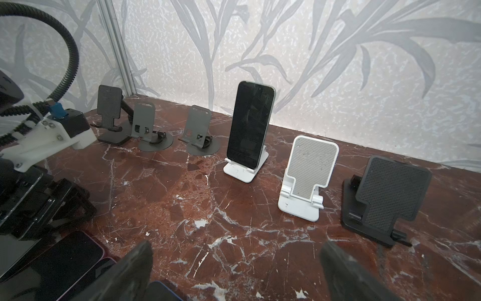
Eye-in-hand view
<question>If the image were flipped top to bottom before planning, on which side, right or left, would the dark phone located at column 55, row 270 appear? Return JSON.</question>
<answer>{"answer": "left"}</answer>
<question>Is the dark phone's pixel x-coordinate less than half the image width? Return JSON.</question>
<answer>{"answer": "yes"}</answer>
